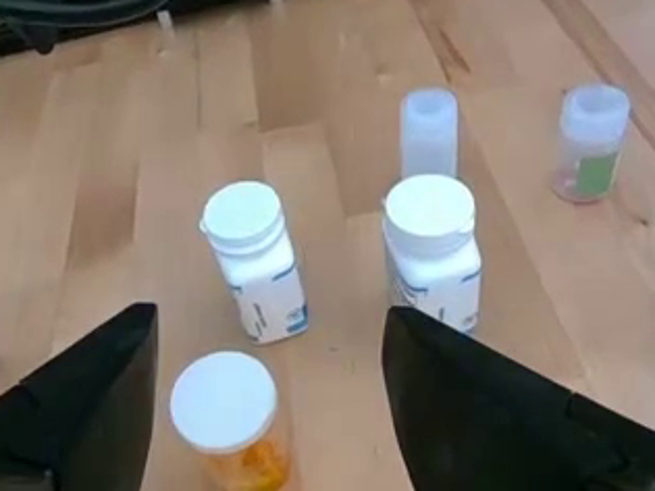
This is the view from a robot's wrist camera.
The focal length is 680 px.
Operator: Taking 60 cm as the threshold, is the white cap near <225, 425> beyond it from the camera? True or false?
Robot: False
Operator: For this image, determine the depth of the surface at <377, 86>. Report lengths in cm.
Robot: 52.4
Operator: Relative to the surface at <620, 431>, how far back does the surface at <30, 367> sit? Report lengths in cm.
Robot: 31.3
